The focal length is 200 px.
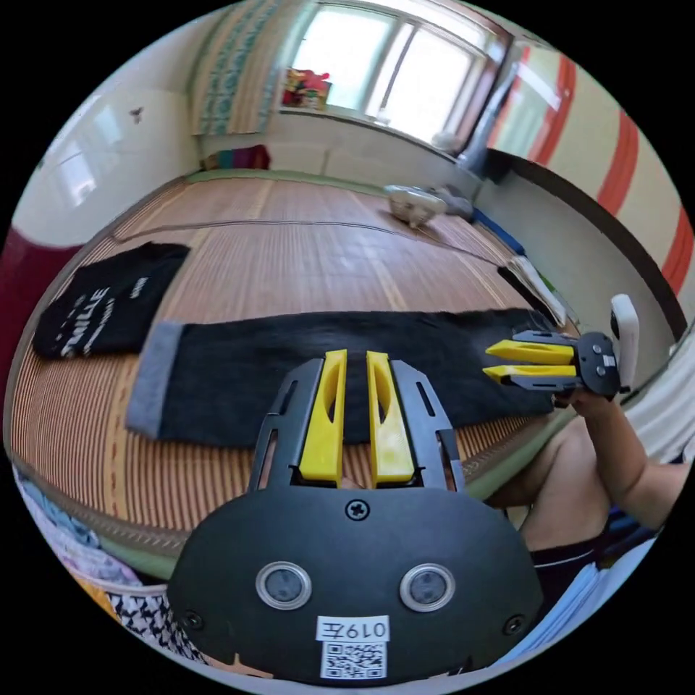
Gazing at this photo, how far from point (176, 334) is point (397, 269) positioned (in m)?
0.674

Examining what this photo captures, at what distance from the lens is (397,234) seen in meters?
0.920

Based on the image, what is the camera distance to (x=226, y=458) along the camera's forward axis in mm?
257

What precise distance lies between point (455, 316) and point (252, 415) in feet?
1.949

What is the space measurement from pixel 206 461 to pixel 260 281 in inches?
17.16

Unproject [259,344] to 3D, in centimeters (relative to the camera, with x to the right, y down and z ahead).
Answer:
(-17.6, -1.2, 36.5)

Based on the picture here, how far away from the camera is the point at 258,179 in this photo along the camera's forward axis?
47.09 inches

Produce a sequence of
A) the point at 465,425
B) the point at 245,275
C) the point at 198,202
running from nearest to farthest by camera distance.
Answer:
the point at 465,425 → the point at 245,275 → the point at 198,202

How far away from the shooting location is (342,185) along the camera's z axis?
148.6 cm

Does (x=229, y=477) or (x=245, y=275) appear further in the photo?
(x=245, y=275)

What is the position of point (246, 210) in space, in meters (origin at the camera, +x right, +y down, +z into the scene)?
(-0.517, -0.688, 0.779)

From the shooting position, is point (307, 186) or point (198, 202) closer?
point (198, 202)

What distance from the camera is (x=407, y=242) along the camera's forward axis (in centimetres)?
88.7

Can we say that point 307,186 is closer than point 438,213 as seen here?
No

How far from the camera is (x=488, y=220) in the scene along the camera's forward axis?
185.1 cm

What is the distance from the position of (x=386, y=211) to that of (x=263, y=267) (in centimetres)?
118.9

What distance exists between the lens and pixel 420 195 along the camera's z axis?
3.355 ft

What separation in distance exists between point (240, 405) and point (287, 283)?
337 mm

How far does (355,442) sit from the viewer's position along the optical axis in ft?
1.059

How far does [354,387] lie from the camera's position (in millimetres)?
371

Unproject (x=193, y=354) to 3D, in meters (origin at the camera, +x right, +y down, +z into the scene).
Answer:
(-0.289, 0.006, 0.307)

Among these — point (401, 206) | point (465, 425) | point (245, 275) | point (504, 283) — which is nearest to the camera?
point (465, 425)

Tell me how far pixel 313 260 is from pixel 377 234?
44.0cm
